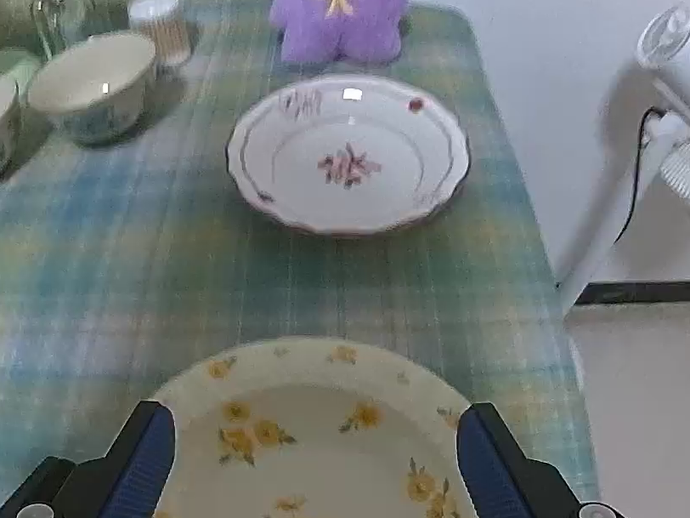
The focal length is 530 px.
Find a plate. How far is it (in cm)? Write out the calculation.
Location: (339, 152)
Edges: (227, 155), (468, 155)
Span in the image = 468 - 227 = 241 px
Real span: about 17.4 cm
Distance from the camera = focal length * real span / span in the image = 530 * 17.4 / 241 = 38.3 cm
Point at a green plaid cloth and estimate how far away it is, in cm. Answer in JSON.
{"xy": [93, 275], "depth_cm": 35.6}
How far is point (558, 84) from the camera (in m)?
0.654
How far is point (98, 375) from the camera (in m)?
0.308
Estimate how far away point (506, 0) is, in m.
0.560
